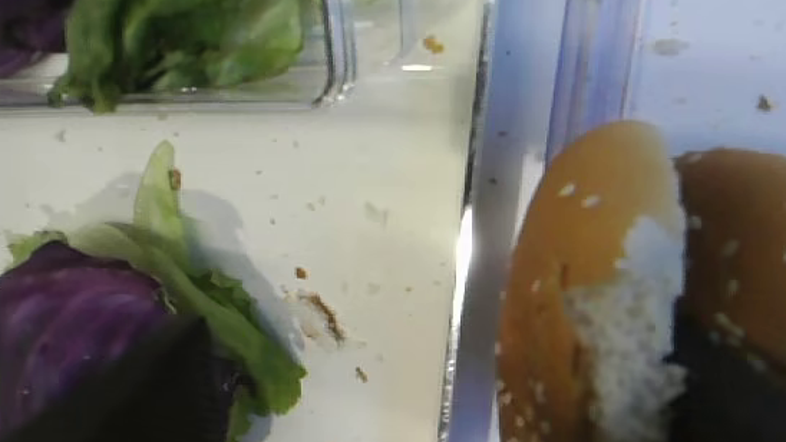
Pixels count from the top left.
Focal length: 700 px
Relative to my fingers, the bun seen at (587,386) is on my right.
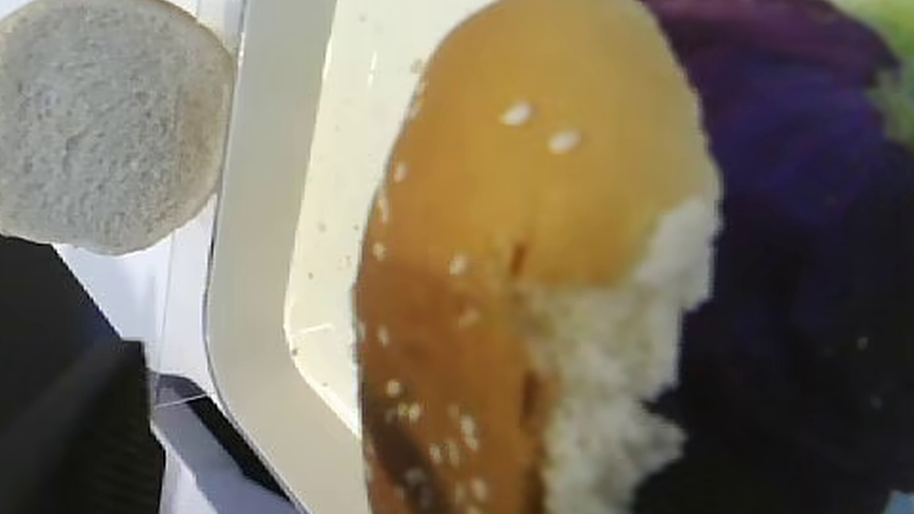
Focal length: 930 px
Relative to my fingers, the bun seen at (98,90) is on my left.
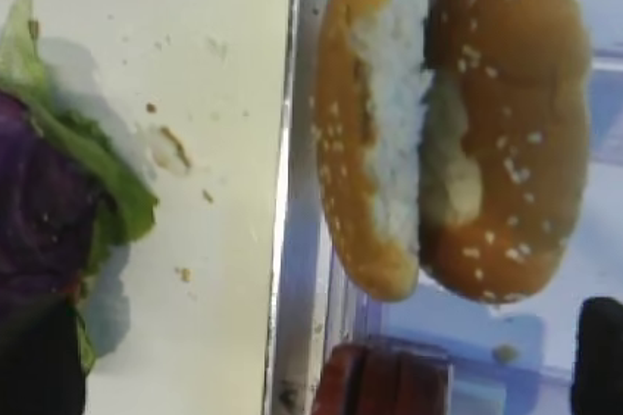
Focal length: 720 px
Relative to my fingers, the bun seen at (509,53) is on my right.
